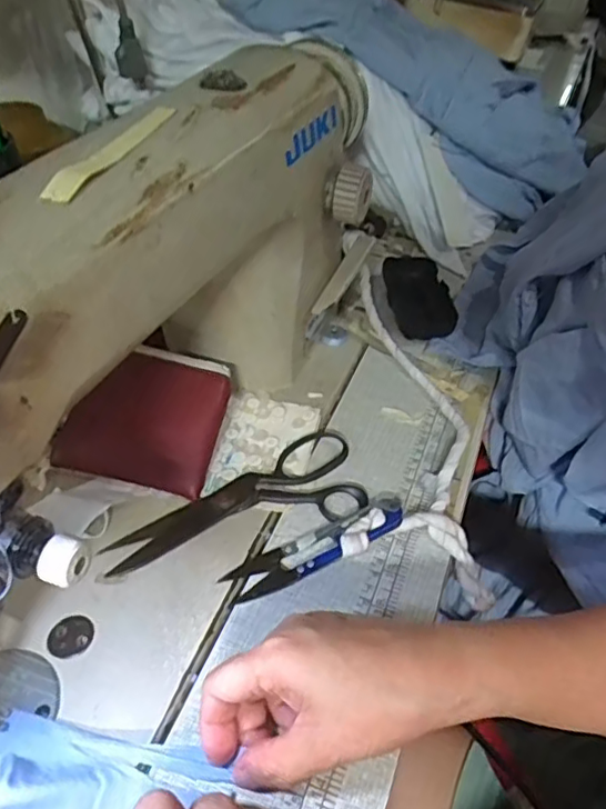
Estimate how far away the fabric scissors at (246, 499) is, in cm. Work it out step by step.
Edges: (100, 552), (347, 456)
Physical size across the line of sight ≈ 17.6 cm
Size in the image = √((347 - 100)² + (552 - 456)²) = 265 px
Focal length ≈ 640 px
Depth = focal length · physical size / size in the image = 640 · 17.6 / 265 = 42.5 cm
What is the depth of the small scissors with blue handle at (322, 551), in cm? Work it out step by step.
Edges: (219, 581), (397, 499)
Physical size across the line of sight ≈ 12.3 cm
Size in the image = √((397 - 219)² + (581 - 499)²) = 196 px
Depth = focal length · physical size / size in the image = 640 · 12.3 / 196 = 40.2 cm
